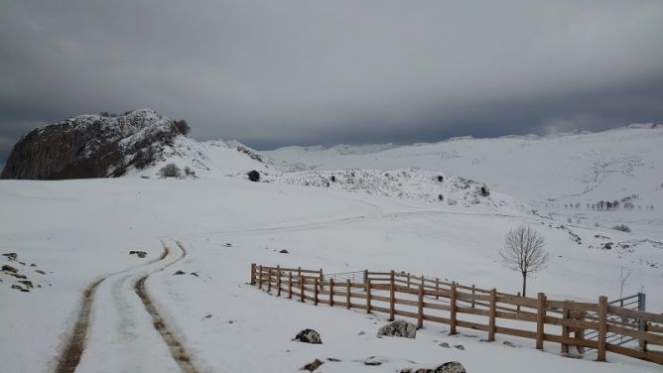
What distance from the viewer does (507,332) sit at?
1204 cm

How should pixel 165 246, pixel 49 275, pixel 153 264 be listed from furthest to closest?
pixel 165 246 > pixel 153 264 > pixel 49 275

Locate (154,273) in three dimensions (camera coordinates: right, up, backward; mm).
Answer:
(-11622, -5697, -28922)

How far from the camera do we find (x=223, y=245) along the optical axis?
174ft

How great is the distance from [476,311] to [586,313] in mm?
2787

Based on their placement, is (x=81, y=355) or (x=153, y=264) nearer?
(x=81, y=355)

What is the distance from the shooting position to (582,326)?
10.6m

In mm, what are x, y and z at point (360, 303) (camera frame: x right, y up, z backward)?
(1527, -6084, -23000)

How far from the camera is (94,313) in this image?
1588 centimetres

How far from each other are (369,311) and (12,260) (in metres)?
23.6

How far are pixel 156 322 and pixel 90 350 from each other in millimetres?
3101

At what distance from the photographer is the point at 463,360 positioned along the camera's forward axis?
10.1 meters

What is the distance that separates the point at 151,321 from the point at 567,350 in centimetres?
1241

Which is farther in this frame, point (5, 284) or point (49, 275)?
point (49, 275)

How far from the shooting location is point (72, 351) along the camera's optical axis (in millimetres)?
11383

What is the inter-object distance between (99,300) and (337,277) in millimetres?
22993

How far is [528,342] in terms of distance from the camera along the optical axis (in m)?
12.8

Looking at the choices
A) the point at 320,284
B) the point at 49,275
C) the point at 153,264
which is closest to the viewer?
the point at 320,284

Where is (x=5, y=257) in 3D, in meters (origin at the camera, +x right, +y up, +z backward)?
(-20.78, -4.52, -28.09)

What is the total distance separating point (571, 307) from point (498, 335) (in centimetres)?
352

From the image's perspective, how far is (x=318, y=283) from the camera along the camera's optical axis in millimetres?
20438

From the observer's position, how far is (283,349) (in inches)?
440

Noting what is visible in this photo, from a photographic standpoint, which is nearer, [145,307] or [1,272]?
[145,307]
